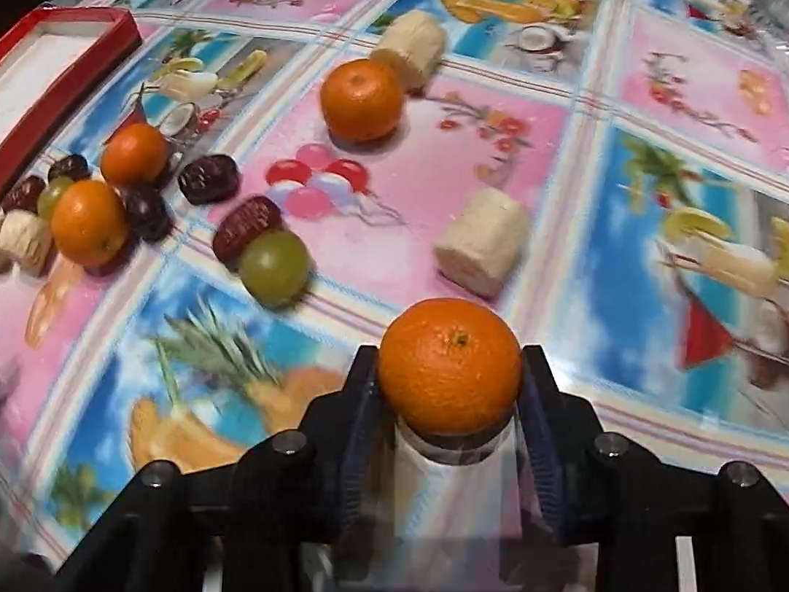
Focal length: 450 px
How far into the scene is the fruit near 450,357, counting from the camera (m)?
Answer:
Around 0.100 m.
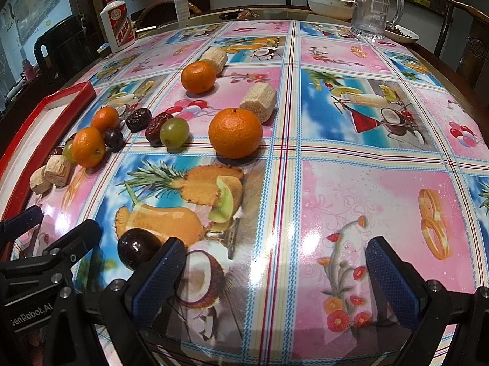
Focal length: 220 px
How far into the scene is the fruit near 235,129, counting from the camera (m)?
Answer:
Around 0.131 m.
